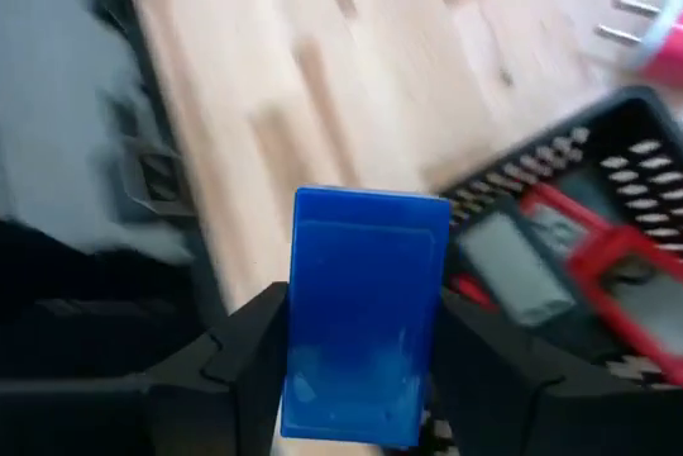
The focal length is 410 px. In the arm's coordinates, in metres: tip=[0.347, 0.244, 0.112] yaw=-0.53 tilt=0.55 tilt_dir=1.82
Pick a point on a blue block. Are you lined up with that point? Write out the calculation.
Blue block: pixel (367, 310)
Where the gripper would land: (357, 300)
Error right in the image ≈ 0.007 m
Error up in the image ≈ 0.000 m
Image right, in the arm's axes = (cos(yaw), sin(yaw)) = (cos(-0.53), sin(-0.53)) = (0.863, -0.506)
Image up, in the arm's axes = (-sin(yaw), cos(yaw)) = (0.506, 0.863)
Move = error right × image right + error up × image up = 0.007 × (0.863, -0.506) + 0.000 × (0.506, 0.863) = (0.006, -0.004) m
New position = tip + move = (0.347, 0.244) + (0.006, -0.004) = (0.353, 0.240) m
Length of the move = √(0.006² + (-0.004)²) = 0.007 m
Lined up (within 0.02 m)? 0.007 < 0.02, so yes
